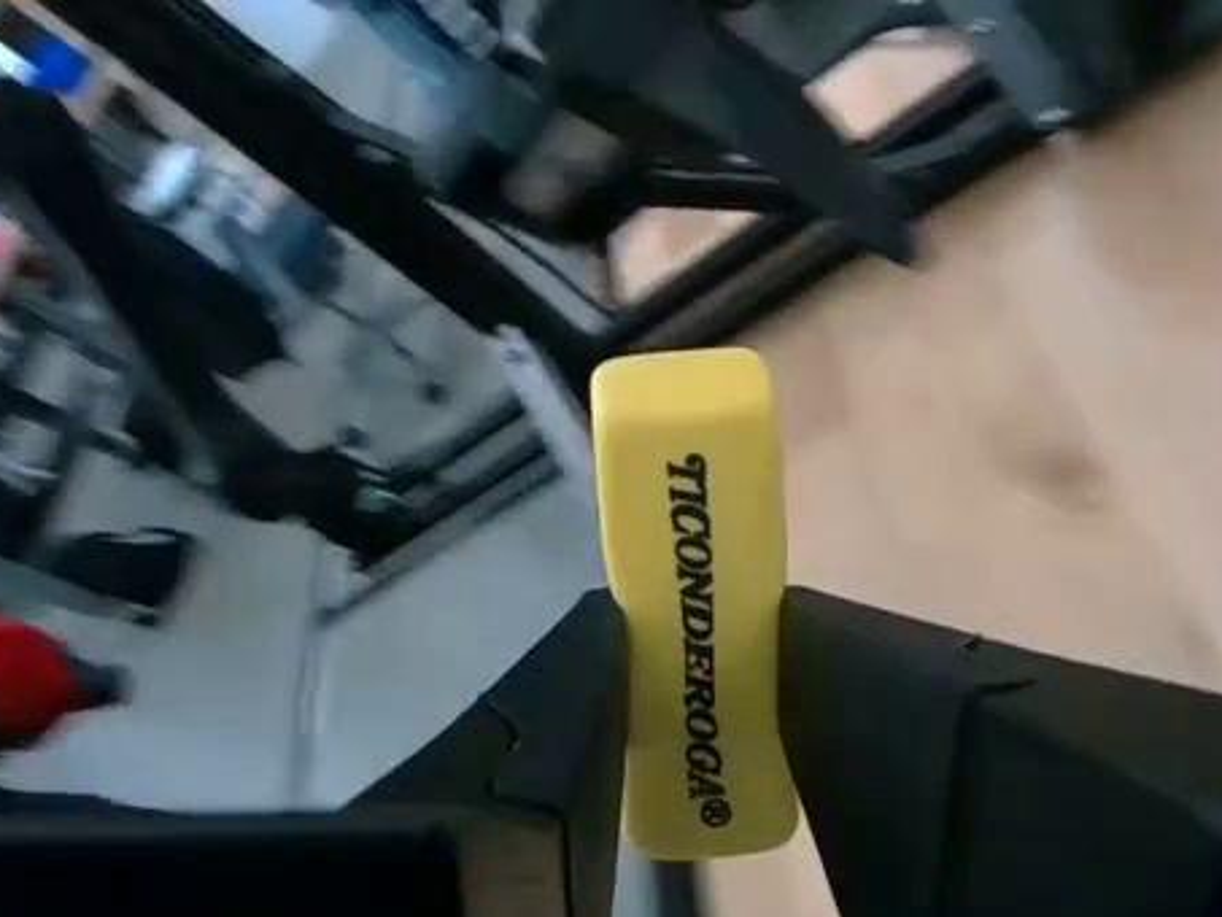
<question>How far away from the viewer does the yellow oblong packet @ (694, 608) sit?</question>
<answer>Roughly 9.7 centimeters.</answer>
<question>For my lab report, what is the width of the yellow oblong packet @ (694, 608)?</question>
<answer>roughly 1.8 centimeters</answer>
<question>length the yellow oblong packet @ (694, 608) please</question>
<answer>About 5.9 centimeters.</answer>
